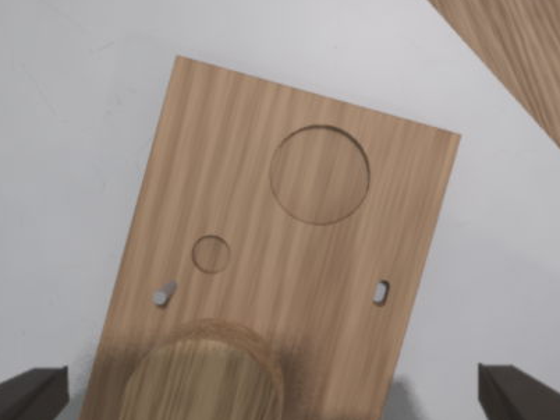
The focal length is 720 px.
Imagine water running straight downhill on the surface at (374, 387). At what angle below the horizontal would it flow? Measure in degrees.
about 0°
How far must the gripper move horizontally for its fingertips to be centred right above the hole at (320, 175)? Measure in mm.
about 41 mm
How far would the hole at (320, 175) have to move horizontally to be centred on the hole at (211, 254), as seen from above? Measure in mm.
about 48 mm
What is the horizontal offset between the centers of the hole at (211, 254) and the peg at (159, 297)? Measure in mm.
about 18 mm
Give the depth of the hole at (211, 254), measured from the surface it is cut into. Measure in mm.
about 6 mm
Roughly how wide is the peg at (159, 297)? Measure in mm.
about 4 mm
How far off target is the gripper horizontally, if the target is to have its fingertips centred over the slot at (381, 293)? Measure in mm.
about 32 mm
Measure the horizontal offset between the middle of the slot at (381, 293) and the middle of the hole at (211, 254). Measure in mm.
about 63 mm
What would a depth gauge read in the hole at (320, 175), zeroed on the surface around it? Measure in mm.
about 6 mm
